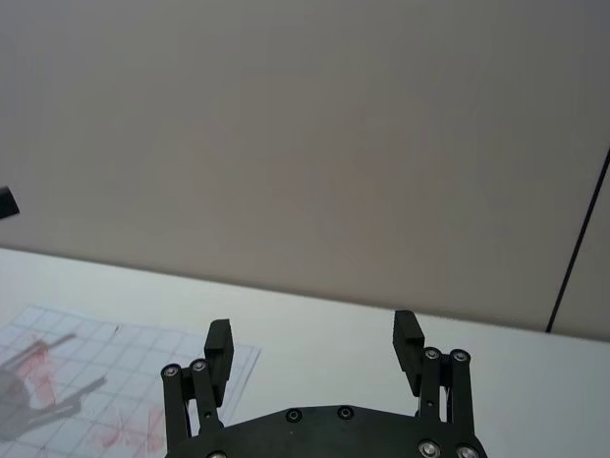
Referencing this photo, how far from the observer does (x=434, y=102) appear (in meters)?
0.362

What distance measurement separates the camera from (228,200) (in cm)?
44.5

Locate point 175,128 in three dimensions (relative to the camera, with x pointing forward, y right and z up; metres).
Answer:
(0.420, -0.142, 0.110)

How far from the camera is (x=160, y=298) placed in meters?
0.460

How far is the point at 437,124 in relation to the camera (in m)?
0.369

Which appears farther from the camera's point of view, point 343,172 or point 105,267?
point 105,267

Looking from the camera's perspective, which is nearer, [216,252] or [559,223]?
[559,223]

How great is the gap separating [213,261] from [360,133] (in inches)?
9.43

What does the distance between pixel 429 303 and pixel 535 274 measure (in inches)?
4.63

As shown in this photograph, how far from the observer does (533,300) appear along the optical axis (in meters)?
0.431

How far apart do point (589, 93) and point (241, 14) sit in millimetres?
323

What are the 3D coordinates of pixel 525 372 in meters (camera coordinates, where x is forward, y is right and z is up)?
(0.384, 0.220, -0.143)

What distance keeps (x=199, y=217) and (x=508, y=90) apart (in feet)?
1.145

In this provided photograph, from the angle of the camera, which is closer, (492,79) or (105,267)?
(492,79)

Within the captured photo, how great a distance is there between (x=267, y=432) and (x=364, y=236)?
1.121 feet

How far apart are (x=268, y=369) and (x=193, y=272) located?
0.180 meters

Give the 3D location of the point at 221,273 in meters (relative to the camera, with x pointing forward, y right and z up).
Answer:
(0.490, -0.106, -0.057)

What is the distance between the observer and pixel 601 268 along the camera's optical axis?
0.394 meters

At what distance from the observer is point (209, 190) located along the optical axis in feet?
1.456

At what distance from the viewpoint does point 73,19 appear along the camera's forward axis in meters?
0.397

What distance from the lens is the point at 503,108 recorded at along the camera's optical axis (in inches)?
13.91
